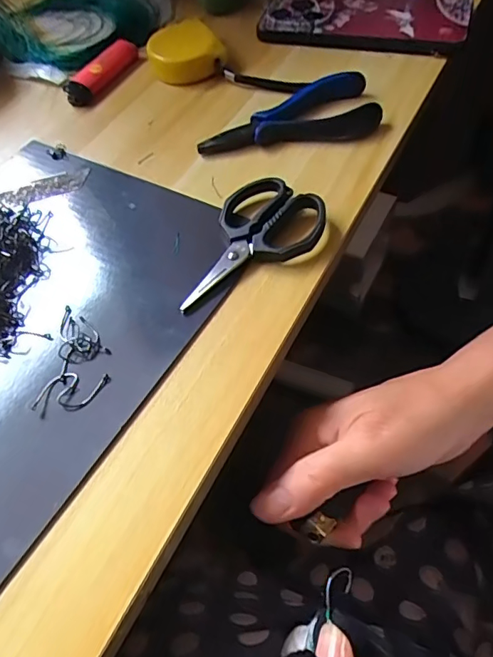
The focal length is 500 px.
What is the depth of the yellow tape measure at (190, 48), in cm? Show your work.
Edges: (145, 52), (226, 52)
Real size across the line of sight ≈ 6.3 cm
Size in the image = 226 − 145 = 81 px
Depth = focal length × real size / size in the image = 500 × 6.3 / 81 = 38.9 cm
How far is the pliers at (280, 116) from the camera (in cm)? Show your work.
Edges: (198, 144), (379, 125)
Real size across the line of sight ≈ 12.6 cm
Size in the image = √((379 − 198)² + (144 − 125)²) = 182 px
Depth = focal length × real size / size in the image = 500 × 12.6 / 182 = 34.6 cm
